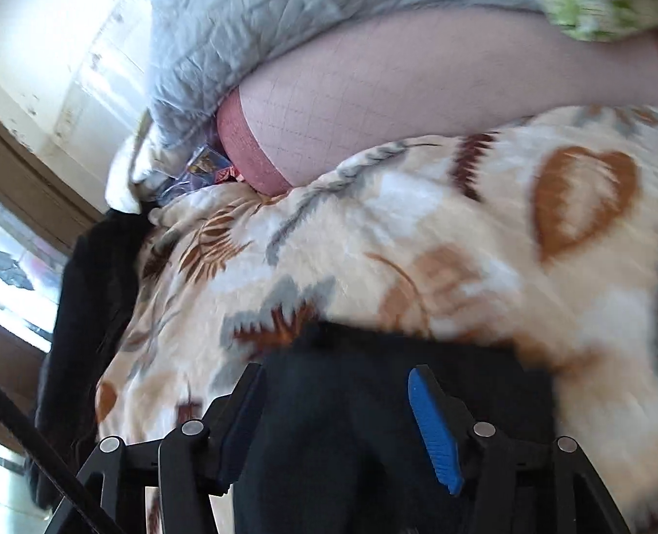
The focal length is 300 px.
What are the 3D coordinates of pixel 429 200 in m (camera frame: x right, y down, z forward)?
(0.092, -0.063, 0.260)

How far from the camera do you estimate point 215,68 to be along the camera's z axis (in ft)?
1.087

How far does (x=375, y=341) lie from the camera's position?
0.620 feet

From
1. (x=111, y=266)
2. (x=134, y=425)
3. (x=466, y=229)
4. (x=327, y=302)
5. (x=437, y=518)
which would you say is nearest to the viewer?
(x=437, y=518)

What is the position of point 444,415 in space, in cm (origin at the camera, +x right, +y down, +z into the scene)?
(3.4, 4.3, 7.6)

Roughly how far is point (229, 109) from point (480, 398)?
48.0 centimetres

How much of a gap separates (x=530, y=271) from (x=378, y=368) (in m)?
0.127

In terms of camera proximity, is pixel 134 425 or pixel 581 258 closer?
pixel 581 258

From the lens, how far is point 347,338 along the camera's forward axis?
0.203 m

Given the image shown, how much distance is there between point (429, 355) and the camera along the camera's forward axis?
16.2 cm

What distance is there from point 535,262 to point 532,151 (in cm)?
14.0

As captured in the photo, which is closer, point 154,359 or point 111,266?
point 154,359

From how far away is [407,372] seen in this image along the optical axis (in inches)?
6.07

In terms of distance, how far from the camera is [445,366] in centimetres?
15.2

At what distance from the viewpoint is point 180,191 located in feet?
1.720

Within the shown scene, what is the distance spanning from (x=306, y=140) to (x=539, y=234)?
1.037ft

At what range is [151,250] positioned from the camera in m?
0.503

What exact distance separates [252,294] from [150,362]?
18.2 cm

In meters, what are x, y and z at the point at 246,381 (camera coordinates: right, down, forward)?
(-0.030, 0.040, 0.099)

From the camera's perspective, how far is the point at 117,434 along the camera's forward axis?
0.319 m

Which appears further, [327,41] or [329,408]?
[327,41]

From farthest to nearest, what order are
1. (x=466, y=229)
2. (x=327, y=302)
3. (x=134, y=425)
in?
(x=134, y=425), (x=327, y=302), (x=466, y=229)

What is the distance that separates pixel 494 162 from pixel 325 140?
0.222 metres
